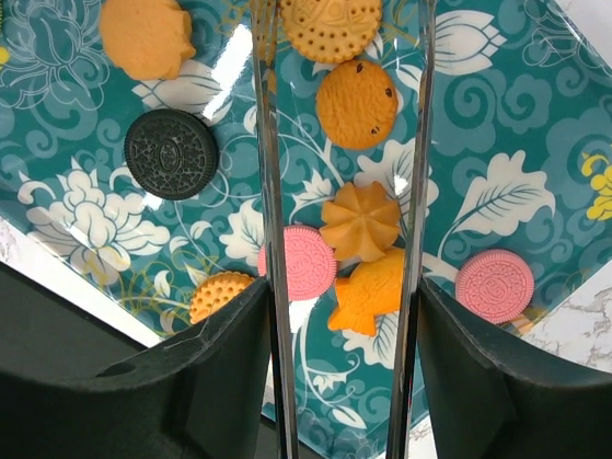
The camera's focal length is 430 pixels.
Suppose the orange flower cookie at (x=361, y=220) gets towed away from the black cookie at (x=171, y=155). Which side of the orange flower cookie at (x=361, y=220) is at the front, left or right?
right
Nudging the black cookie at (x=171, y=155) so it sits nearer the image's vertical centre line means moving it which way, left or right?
right
